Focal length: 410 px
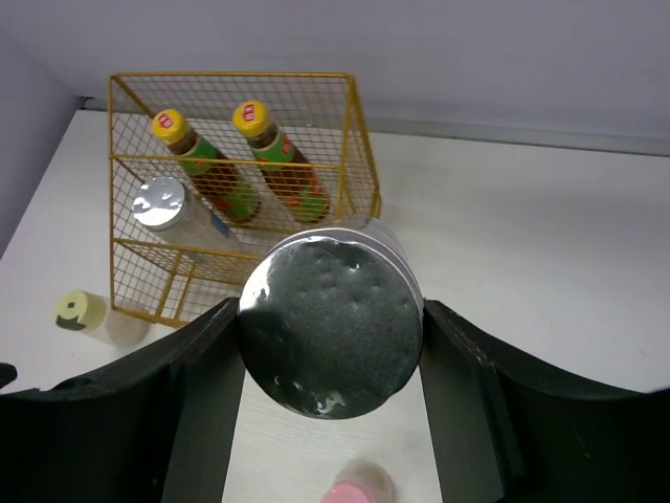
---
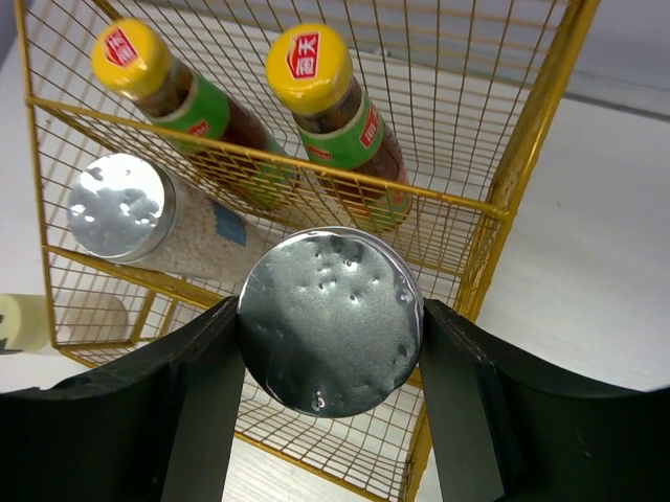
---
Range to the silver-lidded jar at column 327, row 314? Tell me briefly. Depth: 12.2 centimetres.
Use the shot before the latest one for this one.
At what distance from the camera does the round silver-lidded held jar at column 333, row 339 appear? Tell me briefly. About 12.2 centimetres from the camera.
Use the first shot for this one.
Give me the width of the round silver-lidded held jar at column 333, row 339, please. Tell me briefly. Looks like 5.6 centimetres.
